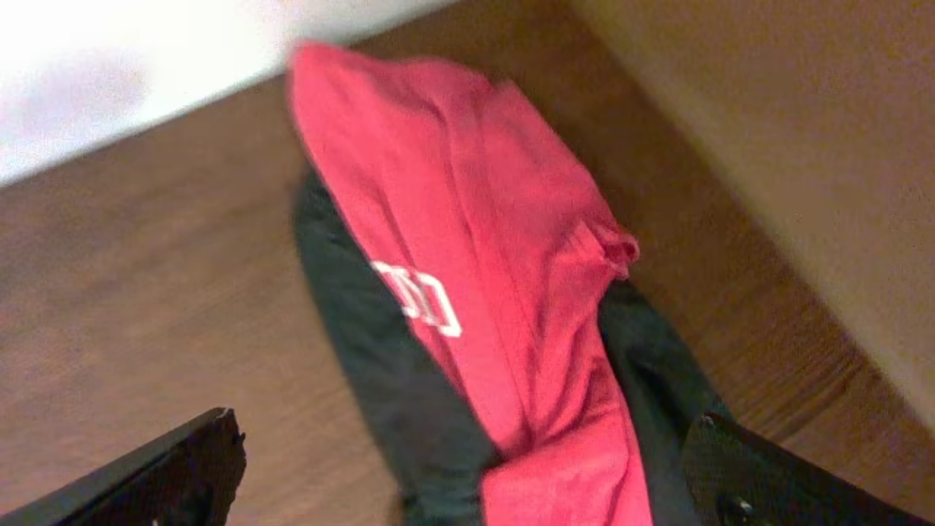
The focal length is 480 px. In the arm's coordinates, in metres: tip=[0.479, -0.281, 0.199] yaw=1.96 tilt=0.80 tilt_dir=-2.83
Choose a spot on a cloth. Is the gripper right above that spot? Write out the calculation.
Cloth: pixel (494, 243)
Spot straight below the gripper: (438, 439)
Gap right in the picture ≈ 0.032 m
Gap up in the picture ≈ 0.118 m
Picture right, in the arm's axes = (cos(yaw), sin(yaw)) = (cos(1.96), sin(1.96)) = (-0.379, 0.925)
Picture up, in the arm's axes = (-sin(yaw), cos(yaw)) = (-0.925, -0.379)
Move = gap right × picture right + gap up × picture up = 0.032 × (-0.379, 0.925) + 0.118 × (-0.925, -0.379) = (-0.121, -0.015) m
New position = tip + move = (0.479, -0.281) + (-0.121, -0.015) = (0.358, -0.296) m
Length of the move = √((-0.121)² + (-0.015)²) = 0.122 m
Lined up (within 0.02 m)? 0.122 ≥ 0.02, so no
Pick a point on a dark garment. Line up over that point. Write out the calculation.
Dark garment: pixel (440, 452)
Spot straight below the gripper: (438, 439)
Gap right in the picture ≈ 0.000 m
Gap up in the picture ≈ -0.007 m
Picture right, in the arm's axes = (cos(yaw), sin(yaw)) = (cos(1.96), sin(1.96)) = (-0.379, 0.925)
Picture up, in the arm's axes = (-sin(yaw), cos(yaw)) = (-0.925, -0.379)
Move = gap right × picture right + gap up × picture up = 0.000 × (-0.379, 0.925) + (-0.007) × (-0.925, -0.379) = (0.006, 0.003) m
New position = tip + move = (0.479, -0.281) + (0.006, 0.003) = (0.485, -0.278) m
Length of the move = √(0.006² + 0.003²) = 0.007 m
Already lined up (within 0.02 m)? 0.007 < 0.02, so yes
